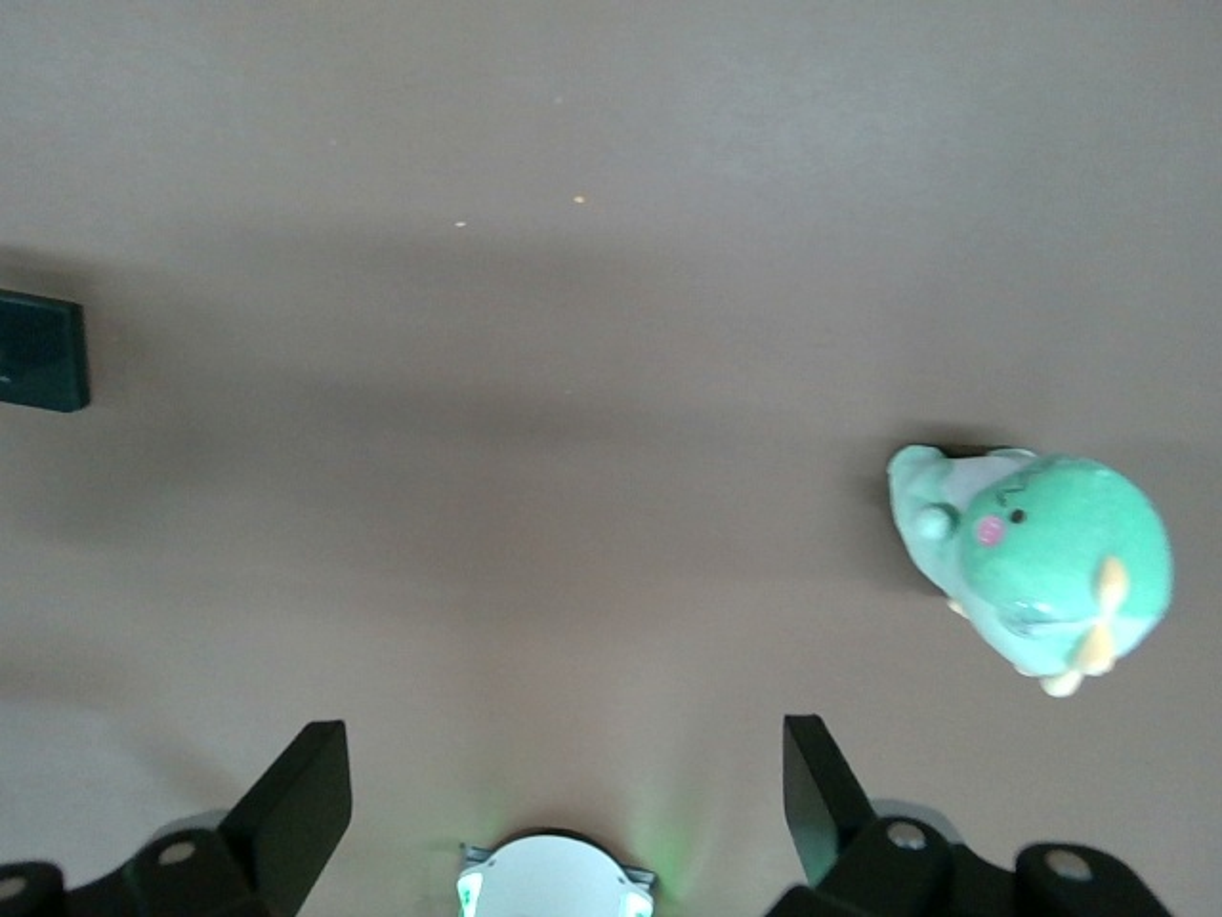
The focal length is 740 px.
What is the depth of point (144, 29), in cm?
47.8
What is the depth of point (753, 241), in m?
0.496
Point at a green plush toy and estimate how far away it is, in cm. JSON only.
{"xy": [1045, 549], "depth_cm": 38.2}
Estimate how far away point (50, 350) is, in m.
0.542
